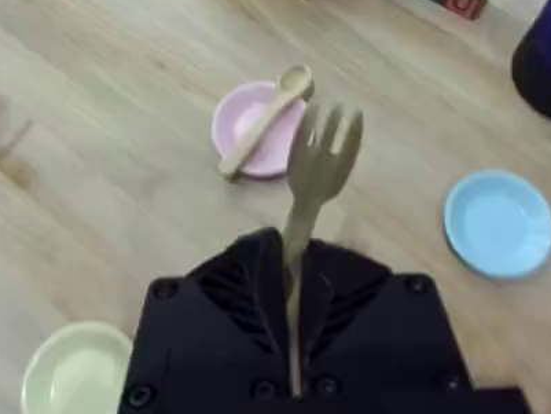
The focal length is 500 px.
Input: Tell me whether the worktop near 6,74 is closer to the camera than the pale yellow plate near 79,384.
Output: no
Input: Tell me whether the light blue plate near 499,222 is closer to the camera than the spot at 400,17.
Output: yes
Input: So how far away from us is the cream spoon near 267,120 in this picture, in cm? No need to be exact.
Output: 39 centimetres
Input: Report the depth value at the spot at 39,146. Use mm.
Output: 397 millimetres
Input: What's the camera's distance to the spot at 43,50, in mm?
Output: 424 millimetres
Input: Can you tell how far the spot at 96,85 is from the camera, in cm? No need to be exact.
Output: 41 centimetres
